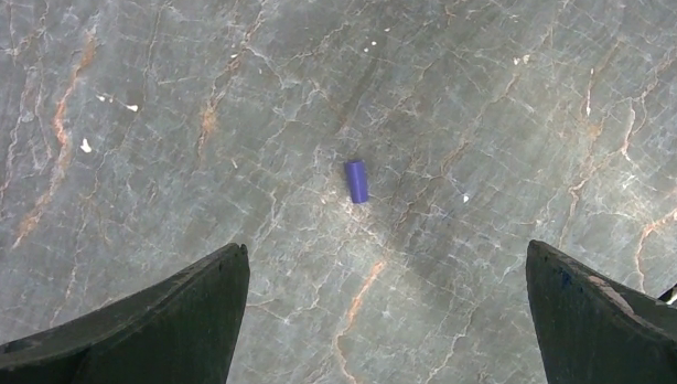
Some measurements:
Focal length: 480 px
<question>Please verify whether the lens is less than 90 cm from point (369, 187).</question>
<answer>yes</answer>
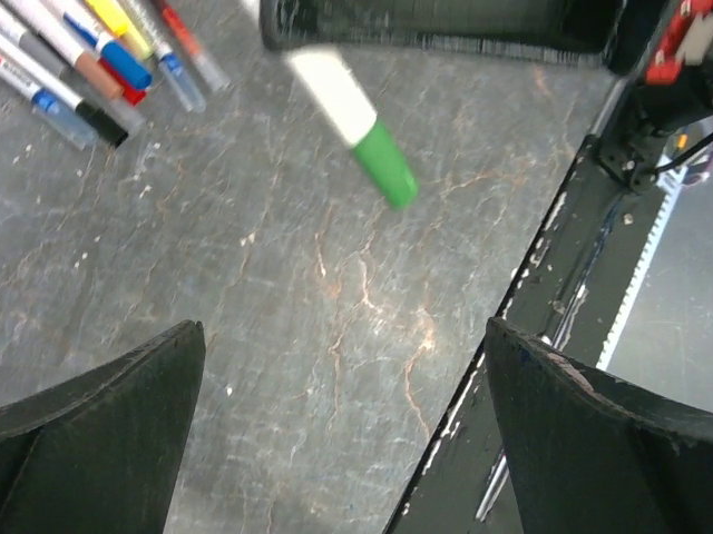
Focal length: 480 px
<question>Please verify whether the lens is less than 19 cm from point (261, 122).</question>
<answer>no</answer>
